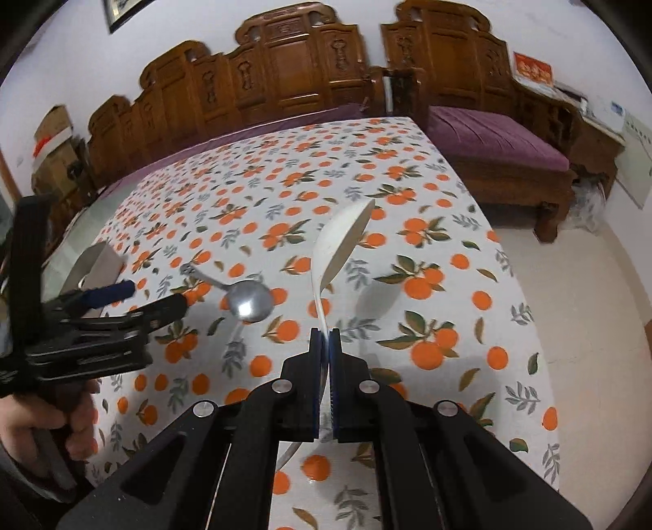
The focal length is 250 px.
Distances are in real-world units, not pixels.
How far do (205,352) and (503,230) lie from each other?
3.917ft

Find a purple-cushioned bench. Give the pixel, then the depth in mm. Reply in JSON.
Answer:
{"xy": [501, 142], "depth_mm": 576}

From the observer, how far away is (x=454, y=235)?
0.832 feet

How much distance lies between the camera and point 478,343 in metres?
0.176

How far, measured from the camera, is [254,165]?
0.460 metres

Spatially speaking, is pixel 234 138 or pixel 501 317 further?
pixel 234 138

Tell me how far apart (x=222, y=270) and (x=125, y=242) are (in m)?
0.311

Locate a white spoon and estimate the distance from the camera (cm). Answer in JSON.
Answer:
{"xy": [340, 244], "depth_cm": 12.7}

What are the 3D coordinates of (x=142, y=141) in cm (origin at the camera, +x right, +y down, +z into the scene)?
(-119.3, -87.9, 114.5)

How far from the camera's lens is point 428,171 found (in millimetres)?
345

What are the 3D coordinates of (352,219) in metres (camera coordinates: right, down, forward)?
(0.015, -0.029, 0.128)

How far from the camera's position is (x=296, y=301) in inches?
9.27

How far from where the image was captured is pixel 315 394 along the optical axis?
3.15 inches

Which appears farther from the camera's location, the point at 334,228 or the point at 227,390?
the point at 227,390

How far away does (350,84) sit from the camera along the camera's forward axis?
0.941 metres

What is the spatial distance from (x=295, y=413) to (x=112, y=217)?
0.787 m

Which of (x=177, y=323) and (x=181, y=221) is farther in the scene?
(x=181, y=221)

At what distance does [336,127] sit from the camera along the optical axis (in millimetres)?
530

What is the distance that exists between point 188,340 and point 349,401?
213 mm
